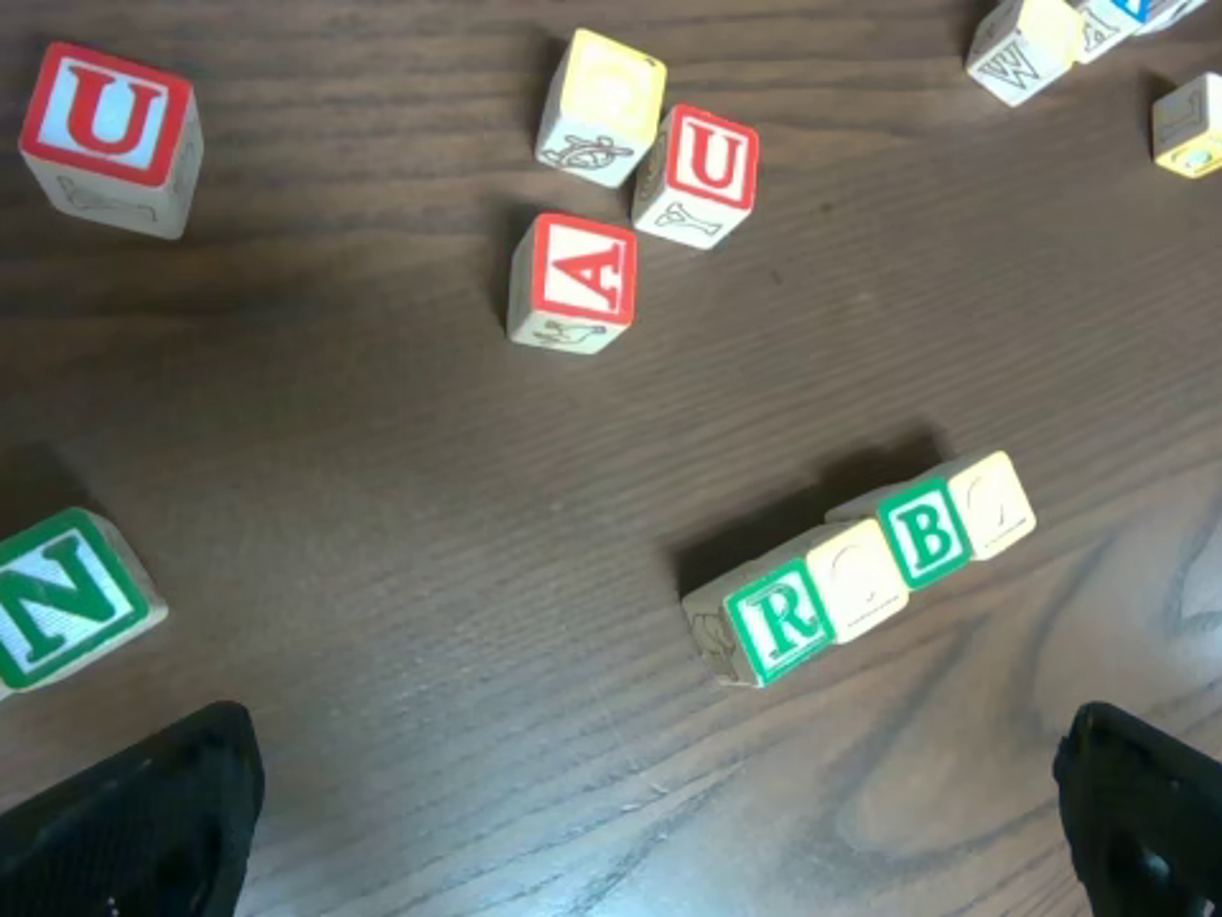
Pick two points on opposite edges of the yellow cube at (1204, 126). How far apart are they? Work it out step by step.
Real span ≈ 4.3 cm
Endpoints: (1204, 77), (1204, 174)
Span in pixels = 174 − 77 = 97 px
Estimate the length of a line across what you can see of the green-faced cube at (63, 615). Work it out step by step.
Real span ≈ 3.1 cm
Endpoints: (16, 536), (90, 661)
Span in pixels = √((90 − 16)² + (661 − 536)²) = 145 px
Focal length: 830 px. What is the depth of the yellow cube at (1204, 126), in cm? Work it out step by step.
Distance = focal length × real span ÷ span in pixels = 830 × 4.3 ÷ 97 = 36.8 cm
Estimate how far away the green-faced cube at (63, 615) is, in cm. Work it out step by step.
Distance = focal length × real span ÷ span in pixels = 830 × 3.1 ÷ 145 = 17.7 cm
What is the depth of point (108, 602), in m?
0.177
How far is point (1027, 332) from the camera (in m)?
0.341
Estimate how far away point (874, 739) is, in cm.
28.1
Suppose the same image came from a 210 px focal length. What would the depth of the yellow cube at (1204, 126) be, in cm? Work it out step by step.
Distance = focal length × real span ÷ span in pixels = 210 × 4.3 ÷ 97 = 9.3 cm
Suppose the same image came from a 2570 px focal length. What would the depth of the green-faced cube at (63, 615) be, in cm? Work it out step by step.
Distance = focal length × real span ÷ span in pixels = 2570 × 3.1 ÷ 145 = 54.9 cm
